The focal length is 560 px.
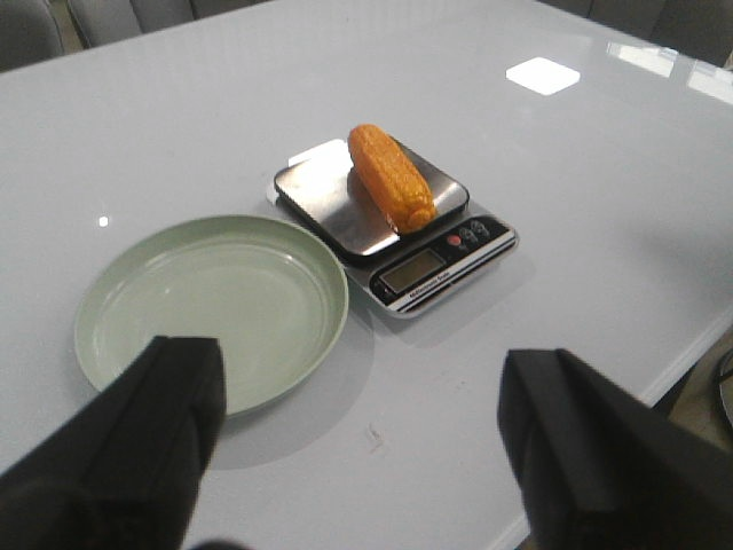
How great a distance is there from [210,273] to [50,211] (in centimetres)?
20.2

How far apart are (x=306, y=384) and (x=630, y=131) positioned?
0.491 metres

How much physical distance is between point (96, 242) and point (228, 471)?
0.270 m

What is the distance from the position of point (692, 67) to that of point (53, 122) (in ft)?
2.743

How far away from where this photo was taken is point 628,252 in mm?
506

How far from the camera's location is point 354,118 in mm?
684

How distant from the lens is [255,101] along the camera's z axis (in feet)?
2.348

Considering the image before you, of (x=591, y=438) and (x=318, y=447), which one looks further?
(x=318, y=447)

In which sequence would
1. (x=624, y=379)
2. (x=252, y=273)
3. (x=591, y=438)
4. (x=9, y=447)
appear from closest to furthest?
(x=591, y=438) → (x=9, y=447) → (x=624, y=379) → (x=252, y=273)

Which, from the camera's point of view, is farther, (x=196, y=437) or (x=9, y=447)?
(x=9, y=447)

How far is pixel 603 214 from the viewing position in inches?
21.47

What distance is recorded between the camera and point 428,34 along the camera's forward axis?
863 mm

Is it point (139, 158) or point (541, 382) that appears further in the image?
point (139, 158)

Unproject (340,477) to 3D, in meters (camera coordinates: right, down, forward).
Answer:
(-0.017, 0.143, 0.355)

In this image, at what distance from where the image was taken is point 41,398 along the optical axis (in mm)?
392

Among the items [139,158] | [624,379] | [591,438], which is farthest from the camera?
[139,158]

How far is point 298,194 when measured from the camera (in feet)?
1.644

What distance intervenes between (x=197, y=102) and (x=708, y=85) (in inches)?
26.05

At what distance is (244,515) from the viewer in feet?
1.112

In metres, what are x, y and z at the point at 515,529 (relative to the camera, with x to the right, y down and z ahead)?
(0.087, 0.164, 0.331)

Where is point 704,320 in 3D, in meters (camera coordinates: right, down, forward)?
(0.268, 0.056, 0.449)

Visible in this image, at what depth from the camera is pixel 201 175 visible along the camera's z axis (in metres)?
0.596

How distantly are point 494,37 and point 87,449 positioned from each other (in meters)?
0.884
